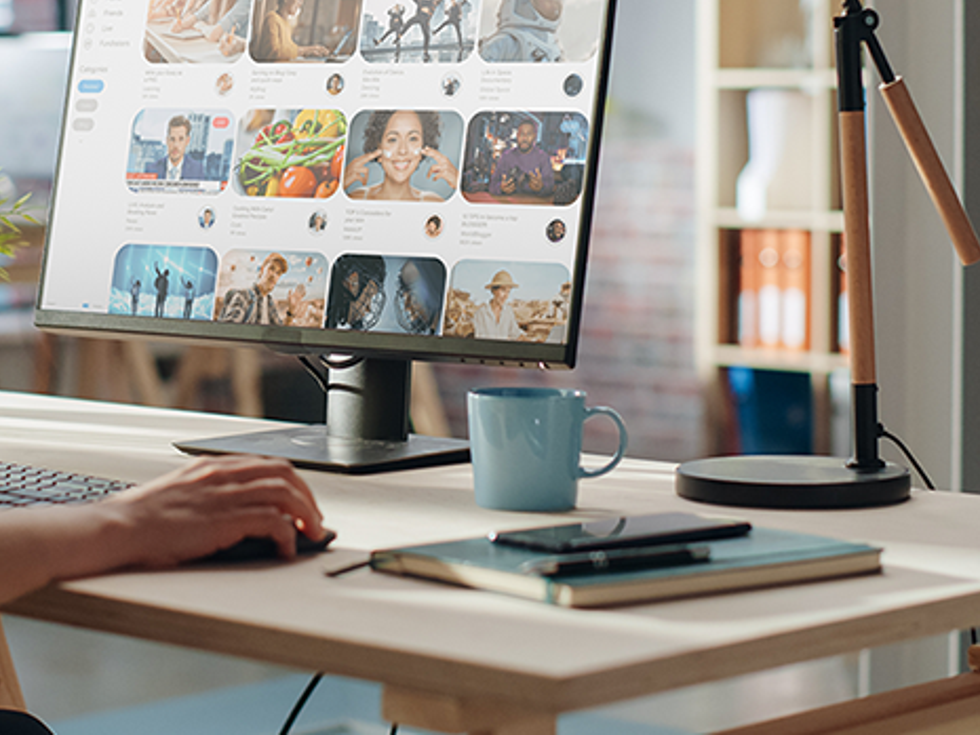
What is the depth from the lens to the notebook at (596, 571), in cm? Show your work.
Opposite edges: (372, 568), (880, 559)
Actual span parallel to the image plane ≈ 29.9 cm
Span in pixels = √((880 − 372)² + (568 − 559)²) = 508 px
Focal length ≈ 2070 px
Distance = focal length × actual span / span in pixels = 2070 × 29.9 / 508 = 121.8 cm
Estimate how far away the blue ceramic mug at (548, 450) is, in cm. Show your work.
Opposite edges: (468, 444), (626, 444)
Actual span parallel to the image plane ≈ 11.2 cm
Span in pixels = 626 − 468 = 158 px
Distance = focal length × actual span / span in pixels = 2070 × 11.2 / 158 = 146.7 cm
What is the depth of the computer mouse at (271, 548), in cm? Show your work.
Opposite edges: (200, 559), (329, 546)
Actual span parallel to the image plane ≈ 8.1 cm
Span in pixels = √((329 − 200)² + (559 − 546)²) = 130 px
Distance = focal length × actual span / span in pixels = 2070 × 8.1 / 130 = 129.0 cm
